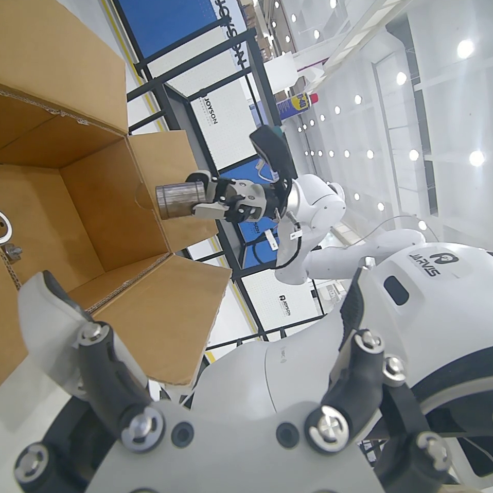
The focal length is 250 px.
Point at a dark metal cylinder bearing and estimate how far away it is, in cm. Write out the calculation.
Position in the image: (176, 202)
Edges: (157, 203), (204, 196)
Apparent span = √((204 − 157)² + (203 − 196)²) = 48 px
Real span ≈ 6.9 cm
Distance from the camera = focal length × real span / apparent span = 250 × 6.9 / 48 = 35.9 cm
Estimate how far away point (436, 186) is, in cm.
445.3
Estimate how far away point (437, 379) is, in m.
0.285
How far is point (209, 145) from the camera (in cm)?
302.6
